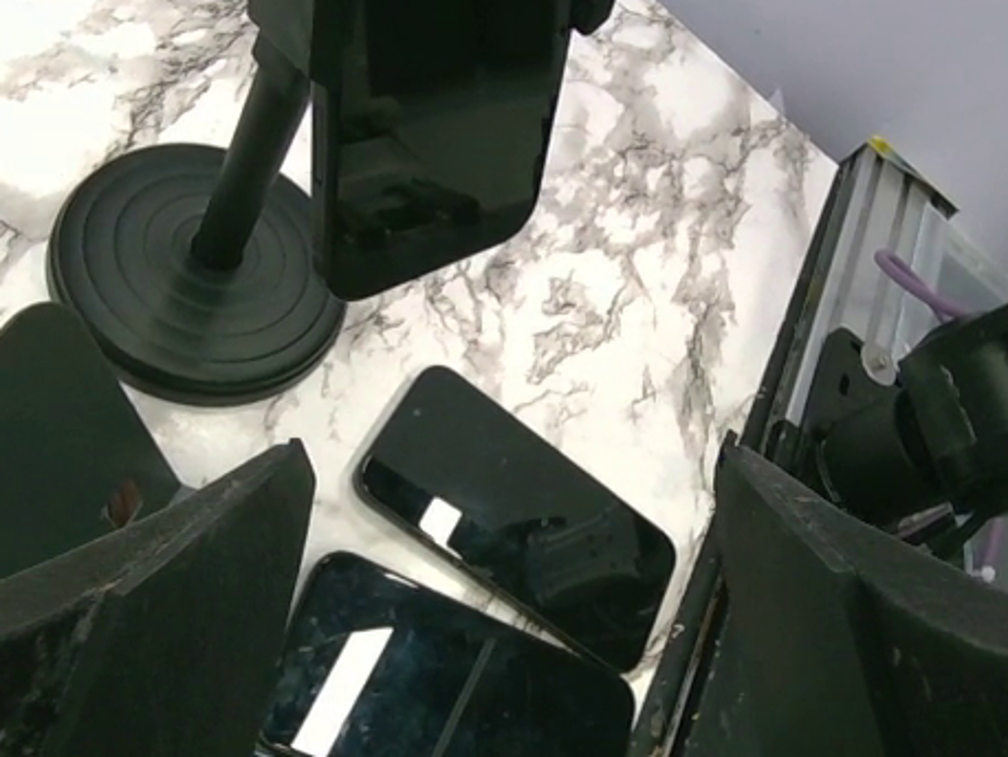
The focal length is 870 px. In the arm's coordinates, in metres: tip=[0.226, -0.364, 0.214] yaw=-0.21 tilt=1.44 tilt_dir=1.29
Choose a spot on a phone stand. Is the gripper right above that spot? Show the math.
Phone stand: at (181, 245)
Spot straight below the gripper: (253, 669)
Error right in the picture ~ -0.057 m
Error up in the picture ~ 0.151 m
Picture right, in the arm's axes = (cos(yaw), sin(yaw)) = (cos(-0.21), sin(-0.21)) = (0.978, -0.208)
Picture up, in the arm's axes = (-sin(yaw), cos(yaw)) = (0.208, 0.978)
Move = error right * picture right + error up * picture up = -0.057 * (0.978, -0.208) + 0.151 * (0.208, 0.978) = (-0.024, 0.160) m
Goal = tip + move = (0.226, -0.364) + (-0.024, 0.160) = (0.202, -0.204) m
Distance to move = sqrt((-0.024)**2 + 0.160**2) = 0.162 m
Lined up (within 0.02 m)? 0.162 >= 0.02, so no
